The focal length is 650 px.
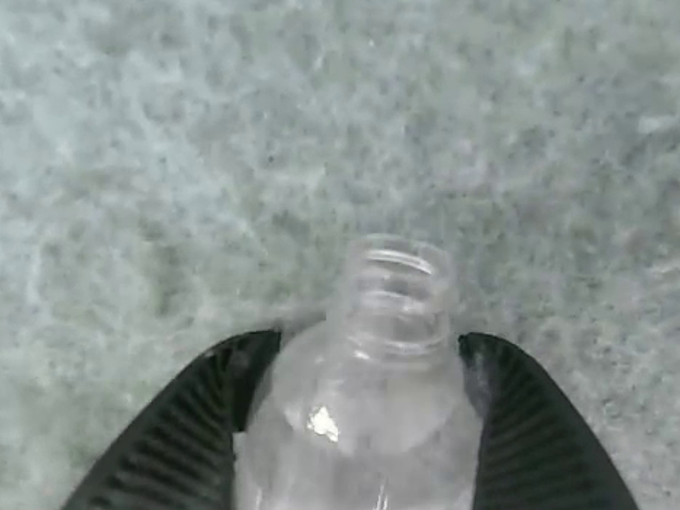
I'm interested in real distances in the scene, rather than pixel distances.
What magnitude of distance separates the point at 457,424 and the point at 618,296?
0.126 feet

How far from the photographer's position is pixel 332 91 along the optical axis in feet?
0.354

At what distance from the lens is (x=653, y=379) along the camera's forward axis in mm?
125

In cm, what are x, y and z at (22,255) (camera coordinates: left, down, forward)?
(5.7, 0.0, 12.4)

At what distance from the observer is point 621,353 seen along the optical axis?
123mm

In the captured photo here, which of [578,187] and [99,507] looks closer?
[99,507]

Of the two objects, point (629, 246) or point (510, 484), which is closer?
point (510, 484)

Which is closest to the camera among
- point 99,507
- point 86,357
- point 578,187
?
point 99,507

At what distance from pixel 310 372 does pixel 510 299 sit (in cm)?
3.9

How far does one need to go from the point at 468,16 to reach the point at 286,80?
0.031 metres

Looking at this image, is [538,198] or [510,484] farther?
[538,198]

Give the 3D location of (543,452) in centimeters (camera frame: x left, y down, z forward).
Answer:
(-2.9, 2.8, 9.3)

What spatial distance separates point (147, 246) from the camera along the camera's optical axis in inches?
4.79

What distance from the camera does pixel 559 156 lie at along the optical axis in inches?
4.26

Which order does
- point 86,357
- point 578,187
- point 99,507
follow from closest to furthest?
point 99,507, point 578,187, point 86,357

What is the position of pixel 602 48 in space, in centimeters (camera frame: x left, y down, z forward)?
(-4.1, -3.3, 10.0)

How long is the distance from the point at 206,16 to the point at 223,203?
3.1 centimetres

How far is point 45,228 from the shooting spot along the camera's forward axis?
0.400ft

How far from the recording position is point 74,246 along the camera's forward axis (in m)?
0.123

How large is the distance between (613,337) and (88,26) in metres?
0.107

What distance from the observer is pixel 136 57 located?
10.9 centimetres

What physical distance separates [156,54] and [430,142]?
0.152 feet

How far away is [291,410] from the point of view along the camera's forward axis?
122 mm
